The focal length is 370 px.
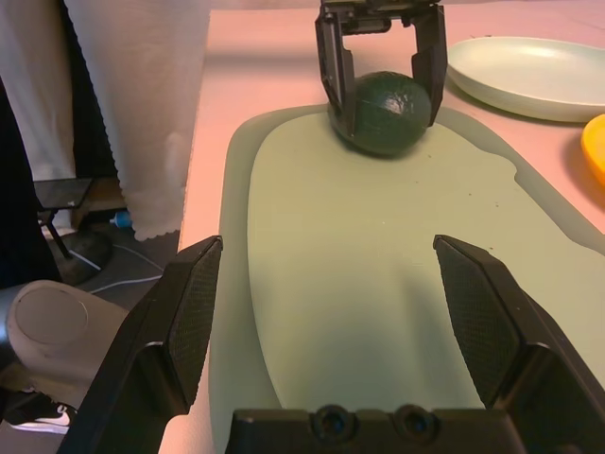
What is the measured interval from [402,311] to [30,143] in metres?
1.22

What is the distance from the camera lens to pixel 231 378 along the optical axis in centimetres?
16.7

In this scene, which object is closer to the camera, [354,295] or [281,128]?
[354,295]

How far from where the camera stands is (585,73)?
0.41 meters

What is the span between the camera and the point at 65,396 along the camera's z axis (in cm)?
36.9

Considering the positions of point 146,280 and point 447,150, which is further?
point 146,280

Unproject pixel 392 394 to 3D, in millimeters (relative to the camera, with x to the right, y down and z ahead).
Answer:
(41, 72, 158)

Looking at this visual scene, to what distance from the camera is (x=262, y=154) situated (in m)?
0.29

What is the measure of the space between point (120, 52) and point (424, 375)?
104.1 centimetres

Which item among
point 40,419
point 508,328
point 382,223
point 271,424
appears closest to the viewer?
point 271,424

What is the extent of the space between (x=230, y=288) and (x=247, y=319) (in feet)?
0.08

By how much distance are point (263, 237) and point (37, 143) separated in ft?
3.67

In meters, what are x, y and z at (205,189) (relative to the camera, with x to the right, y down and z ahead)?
(-0.066, -0.027, 0.268)

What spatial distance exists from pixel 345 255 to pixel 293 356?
0.224 ft

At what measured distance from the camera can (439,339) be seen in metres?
0.18

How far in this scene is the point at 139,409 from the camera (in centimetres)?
7.5

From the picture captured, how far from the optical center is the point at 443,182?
0.873 feet

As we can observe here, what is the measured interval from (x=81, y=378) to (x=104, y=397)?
0.37 meters

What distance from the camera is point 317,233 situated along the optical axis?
230 millimetres

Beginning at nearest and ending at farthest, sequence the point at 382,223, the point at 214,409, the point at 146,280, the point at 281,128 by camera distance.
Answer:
the point at 214,409
the point at 382,223
the point at 281,128
the point at 146,280

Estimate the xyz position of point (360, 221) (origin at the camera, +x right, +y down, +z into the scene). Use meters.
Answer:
(0.040, -0.003, 0.236)

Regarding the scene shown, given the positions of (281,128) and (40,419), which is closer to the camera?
(281,128)

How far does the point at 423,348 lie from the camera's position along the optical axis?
17.3 centimetres
